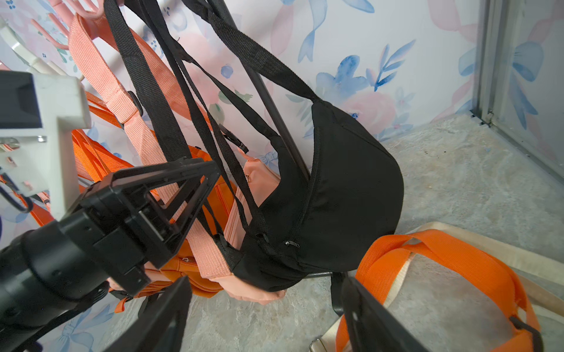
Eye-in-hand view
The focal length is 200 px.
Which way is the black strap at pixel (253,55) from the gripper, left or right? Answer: left
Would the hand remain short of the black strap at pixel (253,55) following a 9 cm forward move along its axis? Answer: yes
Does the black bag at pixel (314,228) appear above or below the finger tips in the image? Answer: above
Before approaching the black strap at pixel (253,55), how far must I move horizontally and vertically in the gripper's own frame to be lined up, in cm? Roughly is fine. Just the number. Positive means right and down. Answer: (-2, -10)
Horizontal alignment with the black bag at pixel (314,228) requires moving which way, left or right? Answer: right
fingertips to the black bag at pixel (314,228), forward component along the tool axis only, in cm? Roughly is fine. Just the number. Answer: 24
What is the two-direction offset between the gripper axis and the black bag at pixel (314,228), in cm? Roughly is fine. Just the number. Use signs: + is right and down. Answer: (8, 16)
